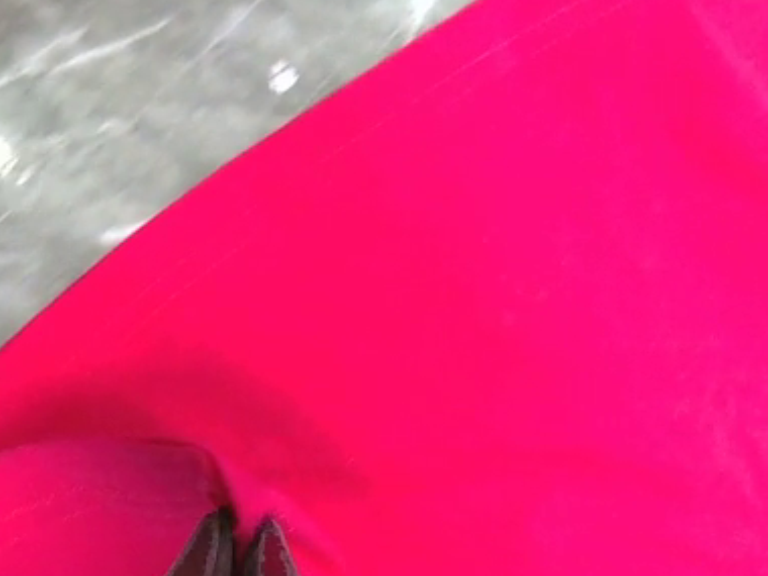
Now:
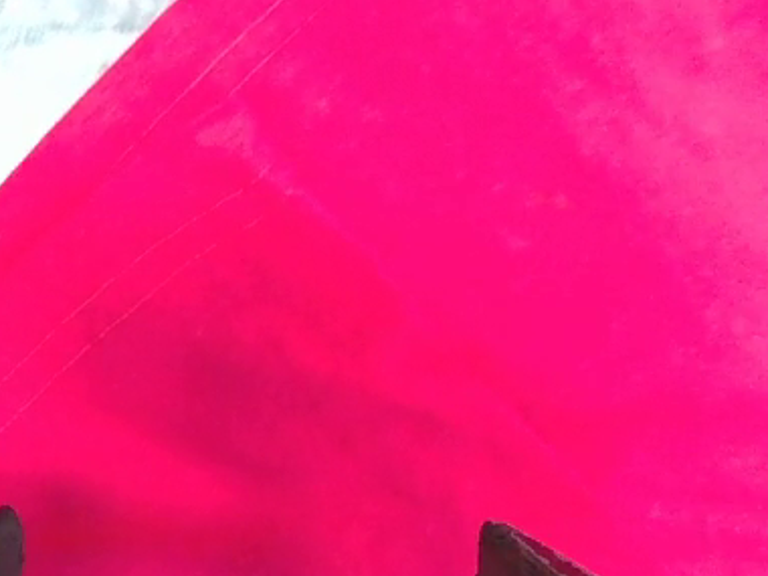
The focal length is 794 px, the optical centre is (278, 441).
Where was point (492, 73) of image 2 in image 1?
[512, 197]
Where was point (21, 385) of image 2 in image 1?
[146, 354]
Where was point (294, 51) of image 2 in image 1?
[387, 152]
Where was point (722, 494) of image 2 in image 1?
[610, 531]
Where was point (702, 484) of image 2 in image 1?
[598, 520]
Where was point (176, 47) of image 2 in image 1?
[311, 132]
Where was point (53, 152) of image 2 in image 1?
[210, 187]
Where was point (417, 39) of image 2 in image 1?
[469, 162]
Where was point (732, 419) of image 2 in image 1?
[625, 476]
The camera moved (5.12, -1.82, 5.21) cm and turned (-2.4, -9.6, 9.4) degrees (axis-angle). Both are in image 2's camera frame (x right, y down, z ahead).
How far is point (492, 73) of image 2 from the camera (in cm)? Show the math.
Same point in image 1: (512, 197)
Lens distortion: small
Without the rotation = (512, 197) rotated by (2.4, 9.6, -9.4) degrees = (619, 94)
Parallax in x = 619 − 492 = 127 px
Pixels from centre = 619 − 278 = 341 px
Depth = (focal length × move right − pixels from centre × move ahead) ÷ parallax = (794 × 5.12 − 341 × 5.21) ÷ 127 = (4065.28 − 1776.61) ÷ 127 = 2288.67 ÷ 127 = 18.0 cm
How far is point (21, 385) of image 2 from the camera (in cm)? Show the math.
Same point in image 1: (146, 354)
Lens distortion: small
Without the rotation = (146, 354) rotated by (2.4, 9.6, -9.4) degrees = (264, 334)
Parallax in x = 264 − 21 = 243 px
Pixels from centre = 264 − 278 = -14 px
Depth = (focal length × move right − pixels from centre × move ahead) ÷ parallax = (794 × 5.12 − (-14) × 5.21) ÷ 243 = (4065.28 − (-72.94)) ÷ 243 = 4138.22 ÷ 243 = 17.0 cm
